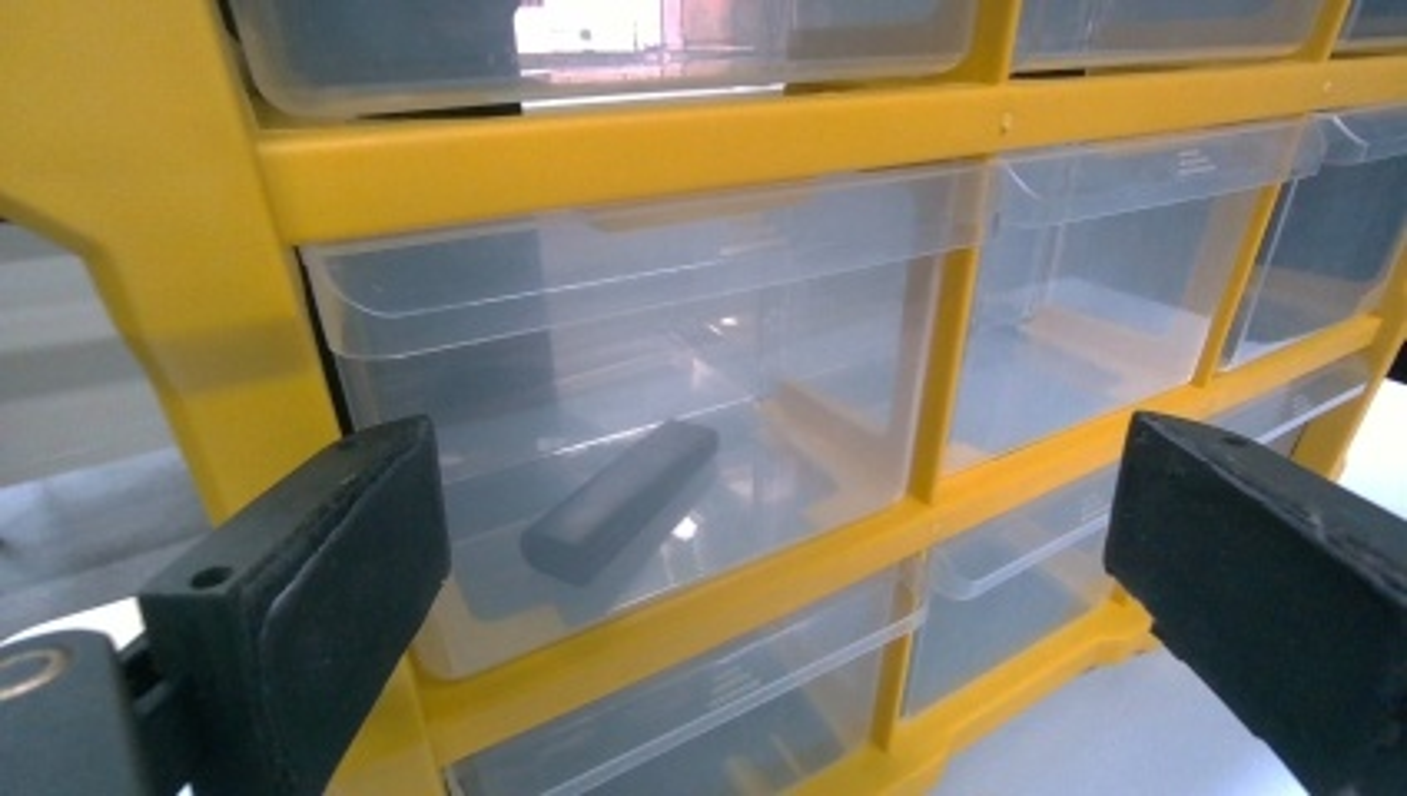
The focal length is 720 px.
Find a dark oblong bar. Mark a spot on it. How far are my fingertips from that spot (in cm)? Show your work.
Where the fingertips would meet: pixel (765, 445), depth: about 11.4 cm
Dark oblong bar: pixel (622, 499), depth: about 13.2 cm
Ahead = object depth - fingertip depth = 13.2 - 11.4 = 1.8 cm
Right of the fingertips: about -2.5 cm
Down from the fingertips: about 1.1 cm
Straight-line distance = sqrt(ahead^2 + right^2 + down^2) = sqrt(1.8^2 + (-2.5)^2 + 1.1^2) = 3.3 cm
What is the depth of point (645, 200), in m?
0.103
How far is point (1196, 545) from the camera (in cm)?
8.0
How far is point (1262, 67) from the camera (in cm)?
17.3
